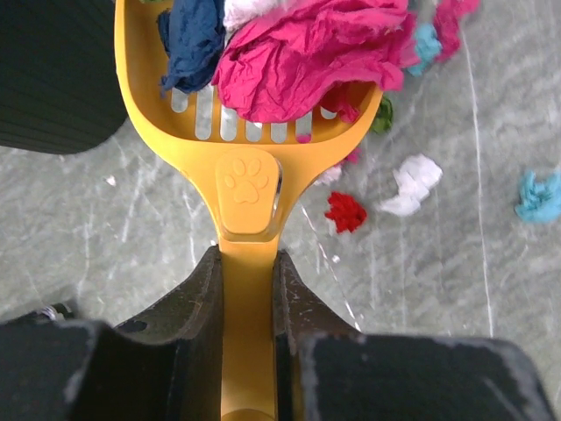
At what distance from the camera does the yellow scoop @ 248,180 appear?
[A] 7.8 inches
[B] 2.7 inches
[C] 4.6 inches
[C]
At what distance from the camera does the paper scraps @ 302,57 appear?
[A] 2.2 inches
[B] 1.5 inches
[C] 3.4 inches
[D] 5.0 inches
[D]
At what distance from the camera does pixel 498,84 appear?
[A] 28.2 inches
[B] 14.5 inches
[B]
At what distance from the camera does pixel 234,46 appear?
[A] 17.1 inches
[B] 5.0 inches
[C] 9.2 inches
[B]
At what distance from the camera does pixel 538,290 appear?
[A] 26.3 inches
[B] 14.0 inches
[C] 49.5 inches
[B]
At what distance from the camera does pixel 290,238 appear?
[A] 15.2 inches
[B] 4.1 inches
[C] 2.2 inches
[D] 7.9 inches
[A]
